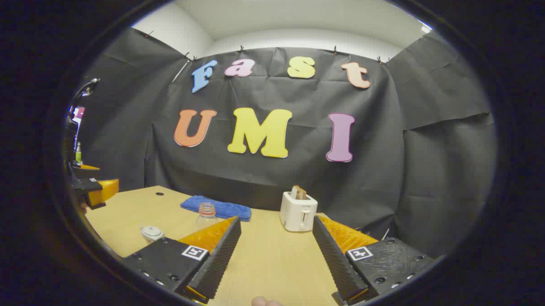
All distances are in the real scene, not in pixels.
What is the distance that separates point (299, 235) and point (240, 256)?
0.927 ft

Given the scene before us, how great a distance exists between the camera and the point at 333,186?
714 mm

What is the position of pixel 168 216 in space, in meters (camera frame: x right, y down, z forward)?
(-0.438, 0.293, 0.435)

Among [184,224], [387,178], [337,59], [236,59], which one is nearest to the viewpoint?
[184,224]

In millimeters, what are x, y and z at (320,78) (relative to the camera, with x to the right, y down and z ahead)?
(314, -570, 823)

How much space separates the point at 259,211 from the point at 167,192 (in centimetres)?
62.9

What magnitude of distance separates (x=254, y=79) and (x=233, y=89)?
17.1 centimetres

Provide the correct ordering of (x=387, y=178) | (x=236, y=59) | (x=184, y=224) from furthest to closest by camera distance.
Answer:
(x=236, y=59) > (x=387, y=178) > (x=184, y=224)

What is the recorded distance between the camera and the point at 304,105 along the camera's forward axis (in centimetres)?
81.1

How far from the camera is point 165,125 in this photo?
944 millimetres

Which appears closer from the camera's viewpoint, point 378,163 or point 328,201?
point 378,163

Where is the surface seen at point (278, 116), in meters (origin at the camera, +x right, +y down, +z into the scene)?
(0.036, -0.238, 0.826)

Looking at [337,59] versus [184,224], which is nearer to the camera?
[184,224]

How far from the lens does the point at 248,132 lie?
2.772 feet

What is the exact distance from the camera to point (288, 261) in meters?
0.310

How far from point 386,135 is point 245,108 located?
871mm

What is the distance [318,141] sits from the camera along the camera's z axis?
2.430 ft

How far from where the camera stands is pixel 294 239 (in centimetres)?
46.8

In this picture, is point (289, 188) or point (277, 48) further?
point (277, 48)

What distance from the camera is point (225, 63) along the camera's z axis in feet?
3.324

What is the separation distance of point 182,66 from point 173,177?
1327 millimetres

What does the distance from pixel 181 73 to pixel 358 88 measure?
161.5 centimetres

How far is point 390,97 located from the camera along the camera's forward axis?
2.110 ft
